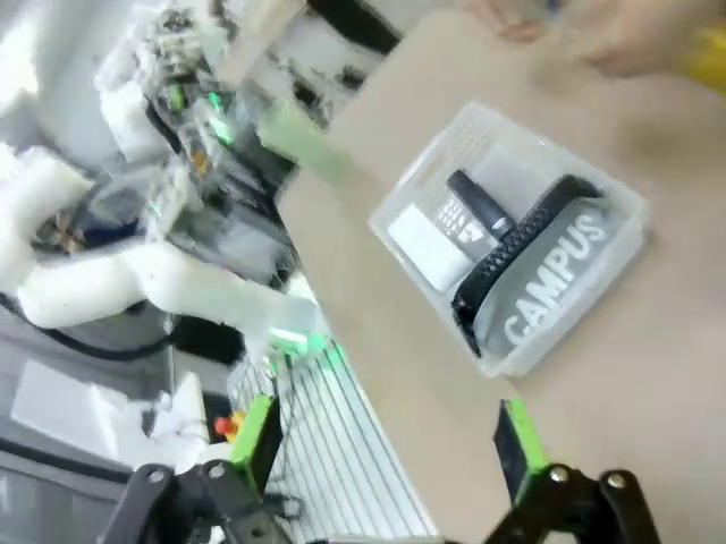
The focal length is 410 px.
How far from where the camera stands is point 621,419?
309 millimetres

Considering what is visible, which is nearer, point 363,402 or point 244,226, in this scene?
point 363,402

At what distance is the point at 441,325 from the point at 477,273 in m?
0.16

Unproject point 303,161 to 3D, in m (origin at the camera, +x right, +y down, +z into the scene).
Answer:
(-0.117, -0.232, 0.777)

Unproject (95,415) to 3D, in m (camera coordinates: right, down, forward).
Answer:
(-0.739, 0.373, 0.927)

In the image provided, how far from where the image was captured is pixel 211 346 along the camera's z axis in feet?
7.58

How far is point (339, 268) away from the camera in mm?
696

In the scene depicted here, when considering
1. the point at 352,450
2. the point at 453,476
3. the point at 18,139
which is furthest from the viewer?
the point at 18,139

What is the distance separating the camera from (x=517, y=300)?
1.223 ft

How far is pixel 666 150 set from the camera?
35.4cm

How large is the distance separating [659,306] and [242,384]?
973 millimetres

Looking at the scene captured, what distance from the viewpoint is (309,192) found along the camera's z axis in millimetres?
876

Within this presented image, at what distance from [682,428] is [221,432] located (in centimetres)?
88.3

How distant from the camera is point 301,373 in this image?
0.89 metres

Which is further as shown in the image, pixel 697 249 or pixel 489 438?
pixel 489 438

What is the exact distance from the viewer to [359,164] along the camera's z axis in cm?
77.4

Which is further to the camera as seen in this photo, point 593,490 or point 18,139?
point 18,139

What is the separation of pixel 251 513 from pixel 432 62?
82.4 centimetres

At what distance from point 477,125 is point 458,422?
376mm

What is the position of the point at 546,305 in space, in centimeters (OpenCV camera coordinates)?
(17.5, 2.4, 36.8)

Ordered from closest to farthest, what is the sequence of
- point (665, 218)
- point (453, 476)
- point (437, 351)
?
point (665, 218) → point (453, 476) → point (437, 351)

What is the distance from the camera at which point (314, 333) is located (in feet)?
2.93

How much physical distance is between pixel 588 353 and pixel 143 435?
102.2cm
